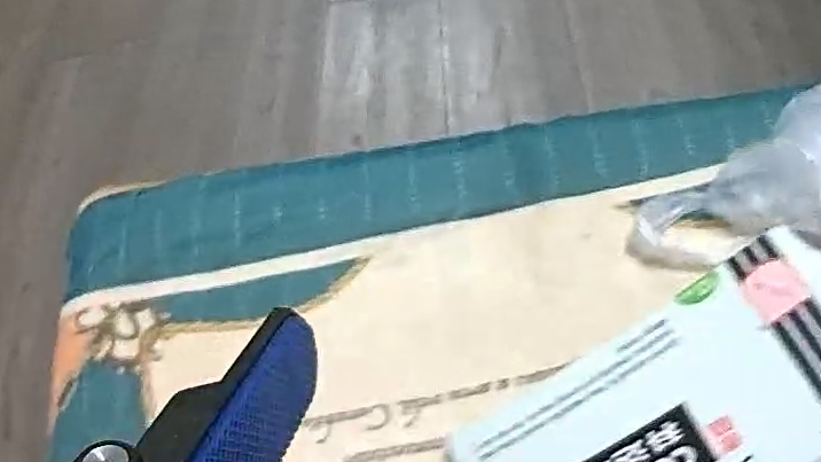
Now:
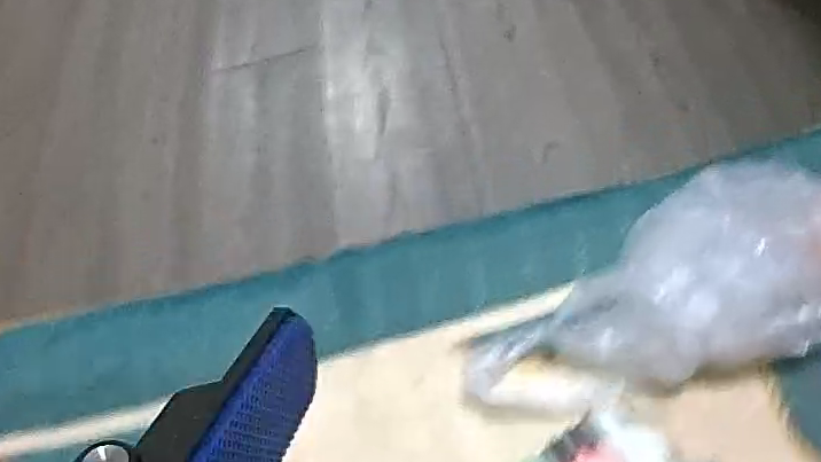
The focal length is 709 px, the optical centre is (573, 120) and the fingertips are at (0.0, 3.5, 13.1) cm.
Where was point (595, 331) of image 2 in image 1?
[748, 194]
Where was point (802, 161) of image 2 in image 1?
out of view
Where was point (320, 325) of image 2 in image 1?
[497, 187]
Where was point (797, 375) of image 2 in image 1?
out of view
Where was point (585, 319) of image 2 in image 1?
[739, 183]
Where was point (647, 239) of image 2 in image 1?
[795, 117]
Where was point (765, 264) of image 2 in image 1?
out of view
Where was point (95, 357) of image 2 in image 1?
[261, 208]
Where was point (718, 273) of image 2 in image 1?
out of view
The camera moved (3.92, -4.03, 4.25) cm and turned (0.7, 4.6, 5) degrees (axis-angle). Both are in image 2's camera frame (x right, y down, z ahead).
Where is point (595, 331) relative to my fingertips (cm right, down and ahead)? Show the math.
Same point in image 1: (748, 194)
Lens distortion: small
Without the rotation = (748, 194) rotated by (-0.7, -4.6, -5) degrees = (695, 189)
Parallax in y = 189 - 331 = -142 px
Pixels from centre = 189 - 120 = 69 px
Depth = (focal length * move down - pixels from centre * move ahead) / parallax = (709 * (-4.03) - 69 * 4.25) / (-142) = (-2857.27 - 293.25) / (-142) = -3150.52 / (-142) = 22.2 cm
Right of the camera: about 0.7 cm
Down from the camera: about 6.8 cm
Offset = (right, down, depth) - fingertips = (0.7, 6.8, 22.2) - (0.0, 3.5, 13.1) = (0.7, 3.3, 9.1) cm
Is that point where the fingertips would close? no
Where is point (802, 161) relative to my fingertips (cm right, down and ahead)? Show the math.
Same point in image 1: out of view, so can't triangulate
Depth by eye: about 27.1 cm
Right of the camera: about 9.1 cm
Down from the camera: about 1.6 cm
Offset = (right, down, depth) - fingertips = (9.1, 1.6, 27.1) - (0.0, 3.5, 13.1) = (9.1, -1.9, 14.0) cm
Is that point where the fingertips would close? no
